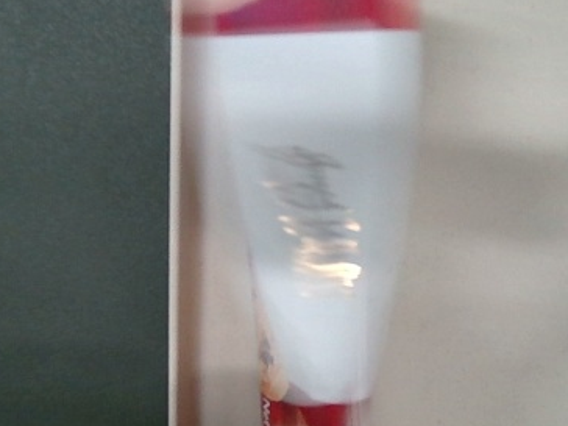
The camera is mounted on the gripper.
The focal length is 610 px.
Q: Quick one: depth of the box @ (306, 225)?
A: 134 millimeters
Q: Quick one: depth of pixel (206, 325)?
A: 216 millimeters
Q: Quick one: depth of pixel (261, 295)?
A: 140 millimeters
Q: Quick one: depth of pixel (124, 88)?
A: 202 millimeters
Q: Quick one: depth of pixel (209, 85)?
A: 203 millimeters
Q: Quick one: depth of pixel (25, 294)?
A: 215 millimeters
